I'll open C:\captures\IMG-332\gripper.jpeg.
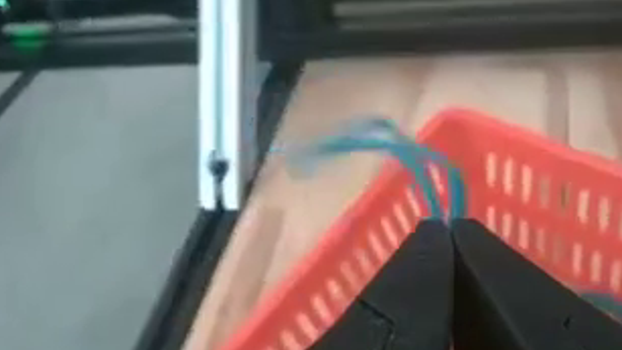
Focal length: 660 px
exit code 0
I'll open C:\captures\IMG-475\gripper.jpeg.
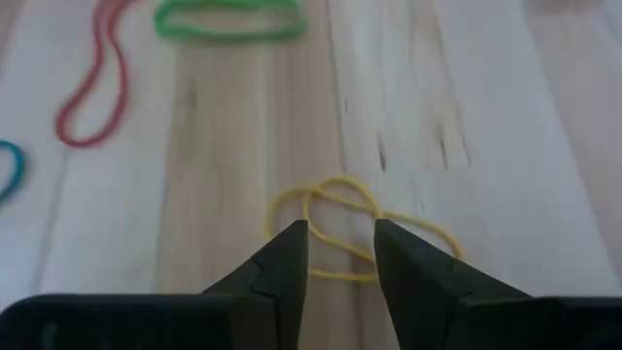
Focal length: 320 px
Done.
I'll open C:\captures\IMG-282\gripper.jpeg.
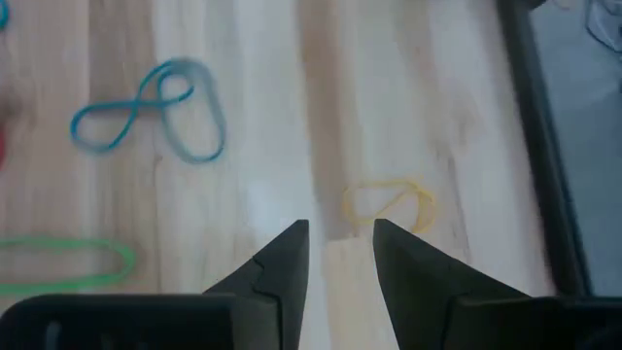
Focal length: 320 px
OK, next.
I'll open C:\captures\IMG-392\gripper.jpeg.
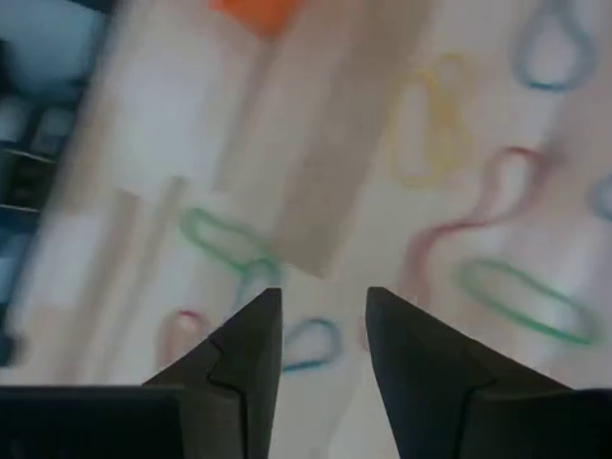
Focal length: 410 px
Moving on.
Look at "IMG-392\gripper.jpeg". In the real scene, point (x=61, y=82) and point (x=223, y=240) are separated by 0.20 m, point to point.
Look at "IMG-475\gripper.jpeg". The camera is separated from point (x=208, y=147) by 0.14 m.
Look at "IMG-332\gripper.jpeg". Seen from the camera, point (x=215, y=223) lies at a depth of 0.30 m.
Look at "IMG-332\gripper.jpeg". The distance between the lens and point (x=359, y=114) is 0.33 m.
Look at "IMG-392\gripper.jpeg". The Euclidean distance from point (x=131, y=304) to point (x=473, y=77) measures 0.28 m.
